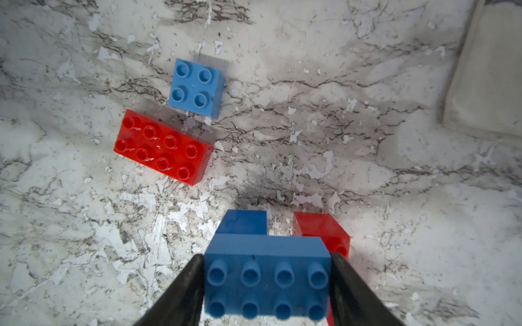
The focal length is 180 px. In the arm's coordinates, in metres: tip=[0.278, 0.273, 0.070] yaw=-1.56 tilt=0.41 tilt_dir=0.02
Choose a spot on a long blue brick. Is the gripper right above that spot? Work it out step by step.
Long blue brick: at (243, 222)
Where the gripper would land: (263, 266)
Gap right in the picture ~ -0.014 m
Gap up in the picture ~ 0.010 m
Picture right, in the arm's axes = (cos(yaw), sin(yaw)) = (cos(-1.56), sin(-1.56)) = (0.011, -1.000)
Picture up, in the arm's axes = (-sin(yaw), cos(yaw)) = (1.000, 0.011)
Move = gap right * picture right + gap up * picture up = -0.014 * (0.011, -1.000) + 0.010 * (1.000, 0.011) = (0.010, 0.014) m
New position = tip + move = (0.278, 0.273) + (0.010, 0.014) = (0.288, 0.287) m
Length of the move = sqrt(0.010**2 + 0.014**2) = 0.017 m
Lined up (within 0.02 m)? 0.017 < 0.02, so yes
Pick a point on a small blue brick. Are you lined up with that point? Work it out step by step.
Small blue brick: at (198, 80)
Where the gripper would land: (263, 266)
Gap right in the picture ~ -0.048 m
Gap up in the picture ~ 0.103 m
Picture right, in the arm's axes = (cos(yaw), sin(yaw)) = (cos(-1.56), sin(-1.56)) = (0.011, -1.000)
Picture up, in the arm's axes = (-sin(yaw), cos(yaw)) = (1.000, 0.011)
Move = gap right * picture right + gap up * picture up = -0.048 * (0.011, -1.000) + 0.103 * (1.000, 0.011) = (0.102, 0.049) m
New position = tip + move = (0.278, 0.273) + (0.102, 0.049) = (0.380, 0.322) m
Length of the move = sqrt(0.102**2 + 0.049**2) = 0.113 m
Lined up (within 0.02 m)? 0.113 >= 0.02, so no
